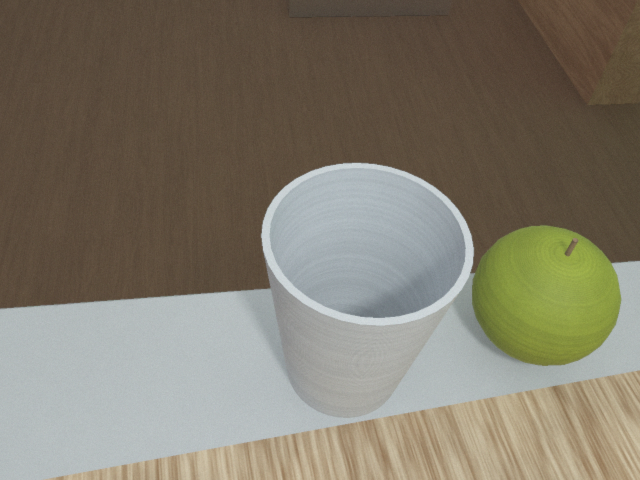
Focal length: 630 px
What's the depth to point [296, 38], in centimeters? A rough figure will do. 201 centimeters
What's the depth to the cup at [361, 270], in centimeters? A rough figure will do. 30 centimeters
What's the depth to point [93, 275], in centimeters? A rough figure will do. 136 centimeters
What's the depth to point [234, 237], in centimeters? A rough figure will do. 146 centimeters
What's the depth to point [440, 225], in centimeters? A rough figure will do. 26 centimeters
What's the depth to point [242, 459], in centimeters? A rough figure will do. 28 centimeters
